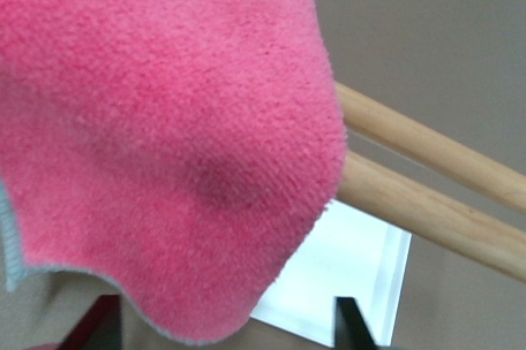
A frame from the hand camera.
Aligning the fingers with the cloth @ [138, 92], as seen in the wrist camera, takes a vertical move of 3 inches up.
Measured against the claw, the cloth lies left.
